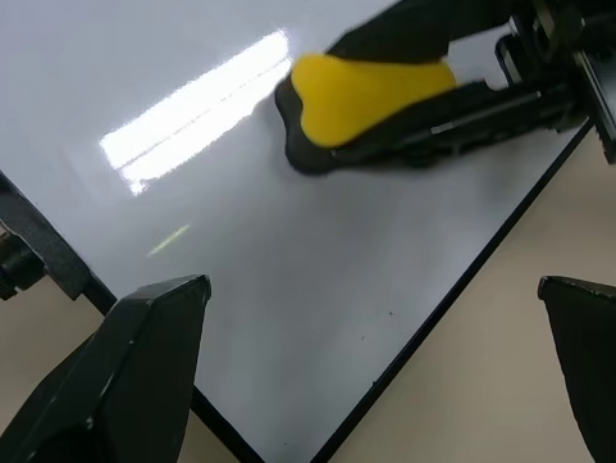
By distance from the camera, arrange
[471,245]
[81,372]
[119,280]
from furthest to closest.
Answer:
[471,245], [119,280], [81,372]

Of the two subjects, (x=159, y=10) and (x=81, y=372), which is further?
(x=159, y=10)

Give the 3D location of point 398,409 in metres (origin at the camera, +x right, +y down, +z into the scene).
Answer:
(0.030, 0.059, 0.163)

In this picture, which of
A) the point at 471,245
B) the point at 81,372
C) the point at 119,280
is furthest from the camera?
the point at 471,245

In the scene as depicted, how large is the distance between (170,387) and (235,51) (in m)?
0.117

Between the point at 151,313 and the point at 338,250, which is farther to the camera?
the point at 338,250

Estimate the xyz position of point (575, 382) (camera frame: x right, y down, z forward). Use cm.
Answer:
(4.9, 2.8, 8.8)

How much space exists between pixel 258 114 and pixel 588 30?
0.097m

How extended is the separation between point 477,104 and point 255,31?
0.249 feet

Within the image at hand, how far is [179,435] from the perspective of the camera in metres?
0.085

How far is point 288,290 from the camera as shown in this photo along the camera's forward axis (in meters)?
0.155

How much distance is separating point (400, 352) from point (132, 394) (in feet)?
0.388

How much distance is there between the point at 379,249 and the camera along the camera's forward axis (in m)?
0.172

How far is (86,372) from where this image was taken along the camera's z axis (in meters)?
0.064

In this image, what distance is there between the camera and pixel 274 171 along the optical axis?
162 millimetres

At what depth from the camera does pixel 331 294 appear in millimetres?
161

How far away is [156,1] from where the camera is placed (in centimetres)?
15.3

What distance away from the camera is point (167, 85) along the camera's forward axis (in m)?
0.149

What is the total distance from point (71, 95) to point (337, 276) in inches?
3.59

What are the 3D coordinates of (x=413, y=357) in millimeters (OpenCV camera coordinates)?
(37, 44, 174)

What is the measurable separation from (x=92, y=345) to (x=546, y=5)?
0.148 m

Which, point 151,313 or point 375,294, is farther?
point 375,294

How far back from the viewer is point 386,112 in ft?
0.520
